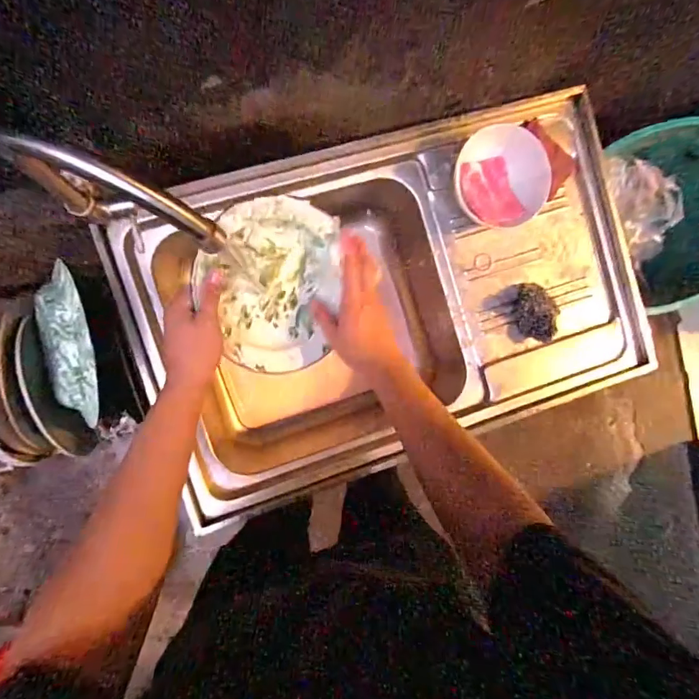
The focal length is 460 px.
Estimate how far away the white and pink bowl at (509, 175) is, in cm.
70.2
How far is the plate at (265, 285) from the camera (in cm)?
58.1
